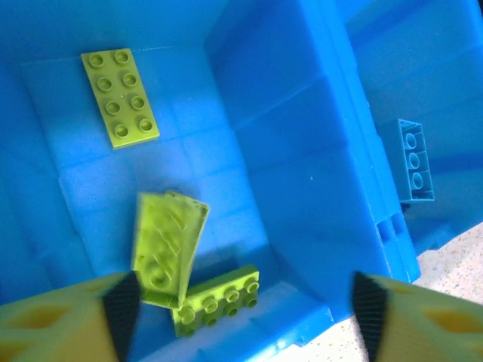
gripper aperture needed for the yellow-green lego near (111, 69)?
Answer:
I'd estimate 3 cm.
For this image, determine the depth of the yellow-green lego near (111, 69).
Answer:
It's about 19 cm away.
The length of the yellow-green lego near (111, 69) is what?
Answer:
I'd guess 6 cm.
